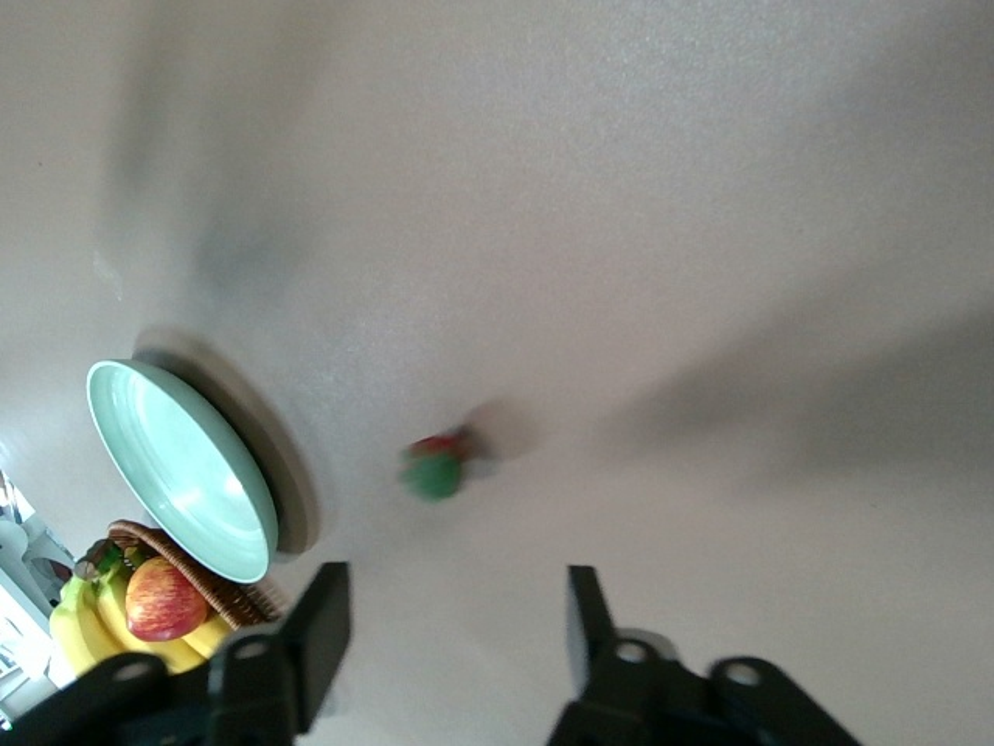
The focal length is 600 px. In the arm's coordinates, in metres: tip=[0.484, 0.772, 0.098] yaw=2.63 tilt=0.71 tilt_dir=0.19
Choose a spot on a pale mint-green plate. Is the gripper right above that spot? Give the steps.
Pale mint-green plate: at (177, 451)
Going straight down, the gripper lands at: (610, 415)
Error right in the picture ~ -0.341 m
Error up in the picture ~ -0.156 m
Picture right, in the arm's axes = (cos(yaw), sin(yaw)) = (cos(2.63), sin(2.63)) = (-0.872, 0.490)
Picture up, in the arm's axes = (-sin(yaw), cos(yaw)) = (-0.490, -0.872)
Move = error right * picture right + error up * picture up = -0.341 * (-0.872, 0.490) + (-0.156) * (-0.490, -0.872) = (0.374, -0.031) m
Target = tip + move = (0.484, 0.772) + (0.374, -0.031) = (0.858, 0.741) m
Length of the move = sqrt(0.374**2 + (-0.031)**2) = 0.375 m
Lined up (within 0.02 m)? 0.375 >= 0.02, so no
